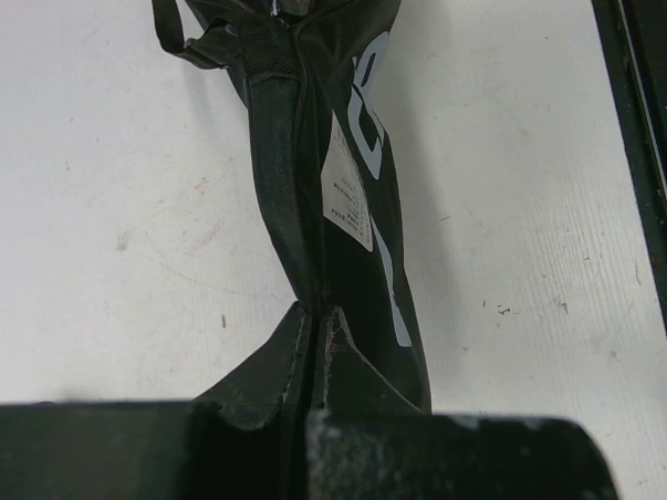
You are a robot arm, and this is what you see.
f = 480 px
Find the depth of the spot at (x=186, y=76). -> approx. 45.5 centimeters
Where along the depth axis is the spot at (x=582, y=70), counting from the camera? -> approx. 37.2 centimeters
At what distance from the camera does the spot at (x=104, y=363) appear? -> approx. 45.4 centimeters
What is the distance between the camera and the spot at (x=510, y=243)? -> approx. 37.5 centimeters
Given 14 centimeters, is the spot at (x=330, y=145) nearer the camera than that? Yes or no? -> no
